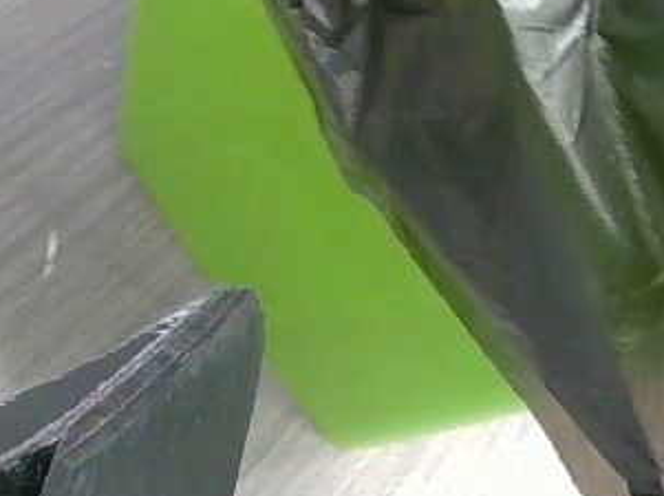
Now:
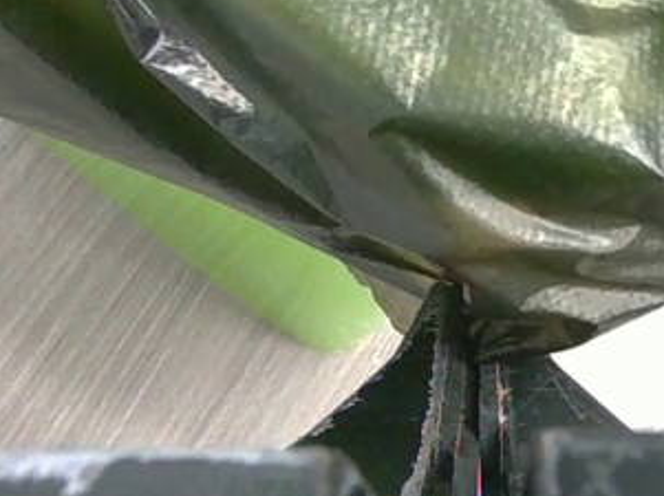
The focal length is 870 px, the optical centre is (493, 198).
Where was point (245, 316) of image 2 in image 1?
[282, 395]
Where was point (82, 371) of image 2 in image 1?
hidden
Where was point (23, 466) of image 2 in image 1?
on the gripper
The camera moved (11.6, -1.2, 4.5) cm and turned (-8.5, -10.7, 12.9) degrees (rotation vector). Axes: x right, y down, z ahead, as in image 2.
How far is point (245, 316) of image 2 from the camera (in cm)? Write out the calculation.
Match in image 1: (282, 395)
Lens distortion: small
Corrected for the turn = (282, 395) rotated by (8.5, 10.7, -12.9) degrees = (483, 283)
Shift in x = 483 − 245 = 238 px
Pixels from centre = 483 − 493 = -10 px
Depth = (focal length × move right − pixels from centre × move ahead) ÷ shift = (870 × 11.6 − (-10) × 4.5) ÷ 238 = (10092 − (-45)) ÷ 238 = 10137 ÷ 238 = 42.6 cm
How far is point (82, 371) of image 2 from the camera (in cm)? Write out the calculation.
Match in image 1: hidden, so can't triangulate
Depth by eye ≈ 40.4 cm
